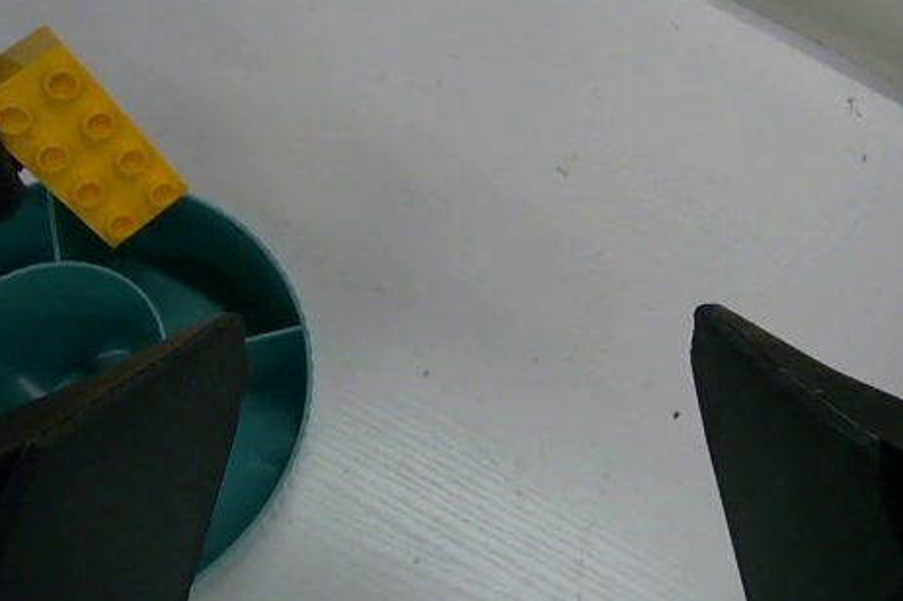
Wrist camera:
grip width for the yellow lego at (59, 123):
3 cm
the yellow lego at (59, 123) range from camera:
22 cm
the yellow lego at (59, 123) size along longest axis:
6 cm
